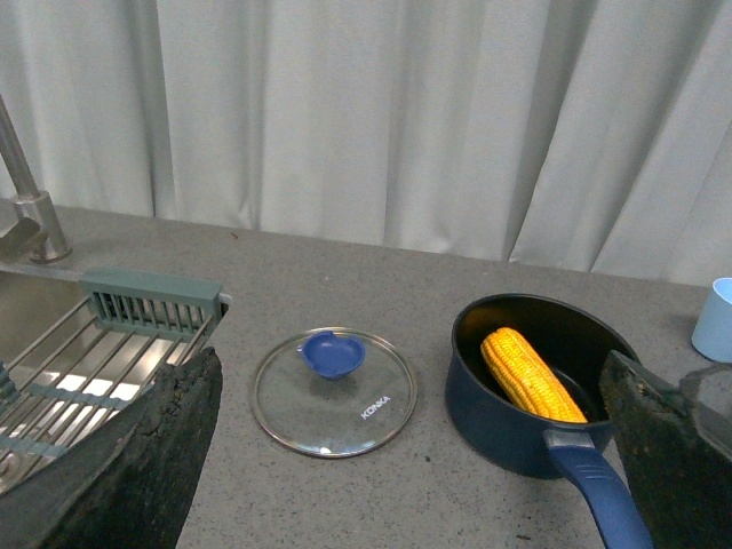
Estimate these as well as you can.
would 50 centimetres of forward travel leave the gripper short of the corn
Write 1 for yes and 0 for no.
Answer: 0
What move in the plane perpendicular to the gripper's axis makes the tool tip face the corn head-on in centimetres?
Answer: Translate 13.7 centimetres to the right and 21.7 centimetres down.
